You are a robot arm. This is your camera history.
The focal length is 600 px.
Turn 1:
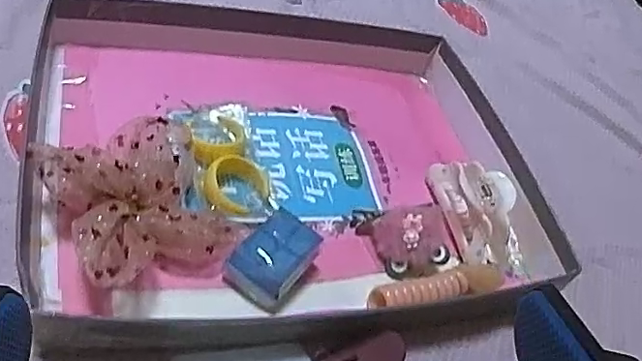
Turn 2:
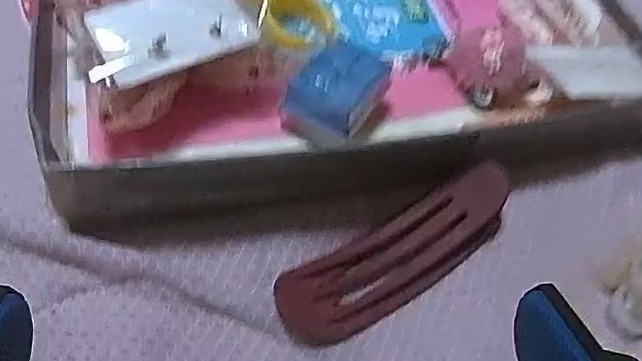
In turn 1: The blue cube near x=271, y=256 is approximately four centimetres in width.
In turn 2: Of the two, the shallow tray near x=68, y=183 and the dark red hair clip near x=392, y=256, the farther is the dark red hair clip.
